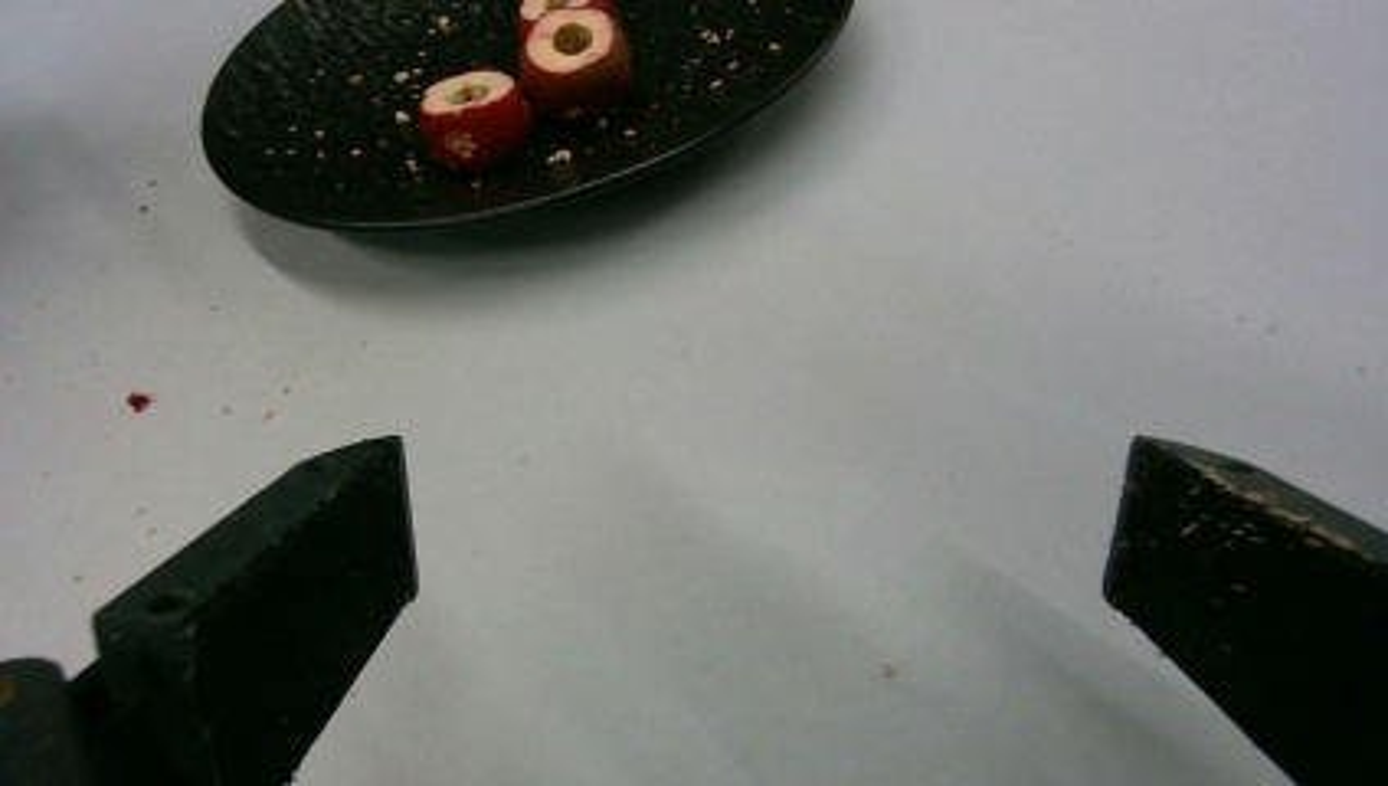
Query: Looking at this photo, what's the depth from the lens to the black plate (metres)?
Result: 0.224
